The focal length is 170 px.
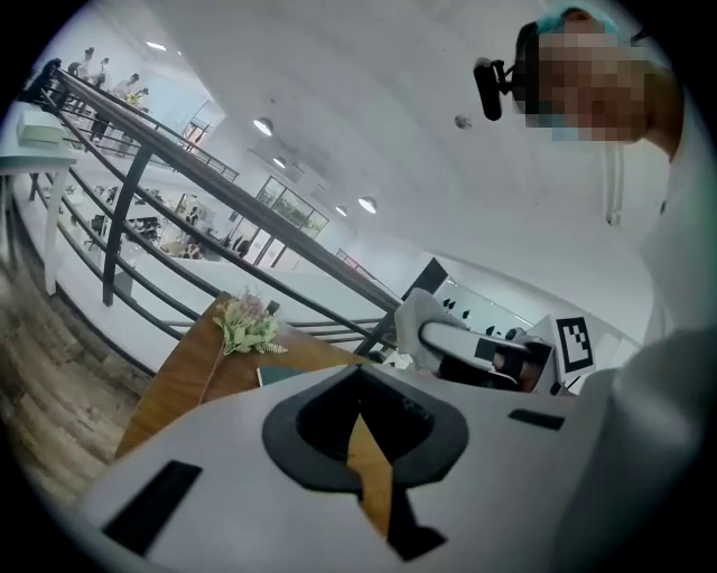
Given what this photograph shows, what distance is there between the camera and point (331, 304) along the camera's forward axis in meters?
2.377

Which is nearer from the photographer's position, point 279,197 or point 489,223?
point 489,223

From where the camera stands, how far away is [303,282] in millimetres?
2133

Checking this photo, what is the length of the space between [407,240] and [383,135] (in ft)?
7.499

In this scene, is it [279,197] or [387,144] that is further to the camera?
[279,197]

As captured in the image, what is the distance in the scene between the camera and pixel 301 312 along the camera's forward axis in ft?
7.638

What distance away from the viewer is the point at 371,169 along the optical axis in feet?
12.554

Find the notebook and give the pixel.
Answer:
(276, 377)

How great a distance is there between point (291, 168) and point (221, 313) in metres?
6.498

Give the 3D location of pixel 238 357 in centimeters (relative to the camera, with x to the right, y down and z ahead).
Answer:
(-26.3, 16.6, 31.3)

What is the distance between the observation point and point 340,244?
6044 mm

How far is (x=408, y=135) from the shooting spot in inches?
95.80

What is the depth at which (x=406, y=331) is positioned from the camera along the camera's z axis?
177 mm

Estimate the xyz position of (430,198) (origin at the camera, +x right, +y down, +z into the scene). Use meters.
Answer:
(1.741, -1.998, 3.585)

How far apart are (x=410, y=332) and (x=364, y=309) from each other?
2.521 meters

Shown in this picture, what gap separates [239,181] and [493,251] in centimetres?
716.1

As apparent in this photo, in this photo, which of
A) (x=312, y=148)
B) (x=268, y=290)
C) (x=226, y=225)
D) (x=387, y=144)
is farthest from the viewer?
(x=226, y=225)

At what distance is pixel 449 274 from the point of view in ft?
14.961
